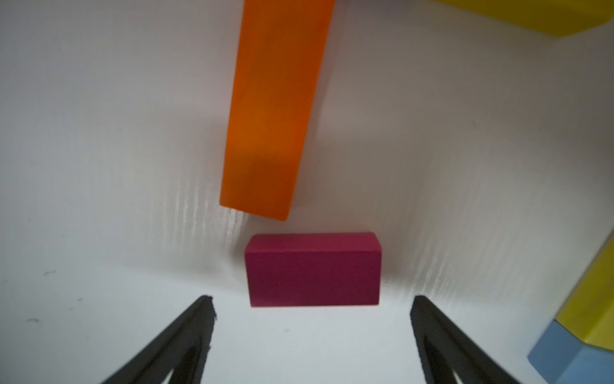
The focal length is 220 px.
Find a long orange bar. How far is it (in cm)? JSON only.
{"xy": [271, 109], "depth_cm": 8.2}
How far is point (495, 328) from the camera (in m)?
0.123
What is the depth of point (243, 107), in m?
0.081
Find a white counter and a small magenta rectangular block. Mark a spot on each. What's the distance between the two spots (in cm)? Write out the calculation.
White counter: at (100, 198), depth: about 10.0 cm
Small magenta rectangular block: at (312, 269), depth: about 9.6 cm
Difference across the image: about 10.3 cm
Depth difference = 10.0 - 9.6 = 0.4 cm
Total distance = sqrt(difference across the image^2 + depth difference^2) = sqrt(10.3^2 + 0.4^2) = 10.3 cm
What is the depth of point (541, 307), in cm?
11.9
